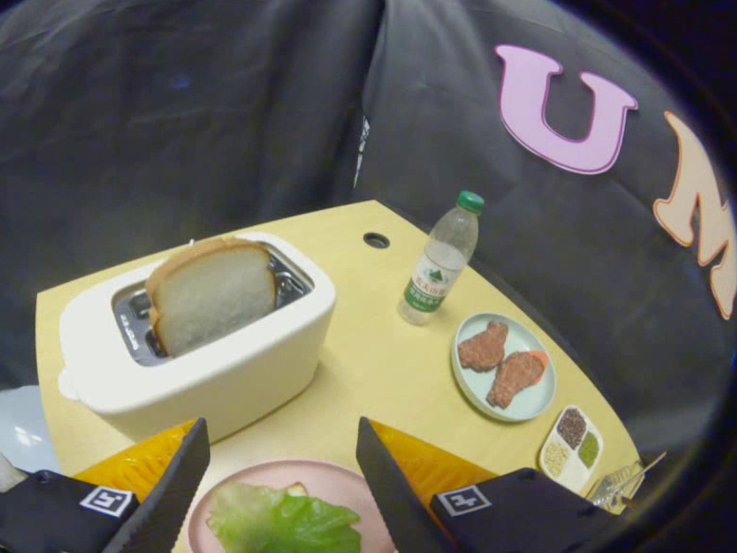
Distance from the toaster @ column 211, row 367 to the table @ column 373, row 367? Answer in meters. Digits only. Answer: 0.263
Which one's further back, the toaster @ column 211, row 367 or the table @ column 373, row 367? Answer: table
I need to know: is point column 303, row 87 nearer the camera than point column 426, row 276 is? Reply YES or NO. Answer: NO.
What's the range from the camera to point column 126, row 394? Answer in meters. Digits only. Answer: 0.122
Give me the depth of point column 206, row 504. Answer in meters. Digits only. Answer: 0.172
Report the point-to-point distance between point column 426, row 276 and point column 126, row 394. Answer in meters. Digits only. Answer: 0.363
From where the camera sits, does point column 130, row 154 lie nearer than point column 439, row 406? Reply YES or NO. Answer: NO.
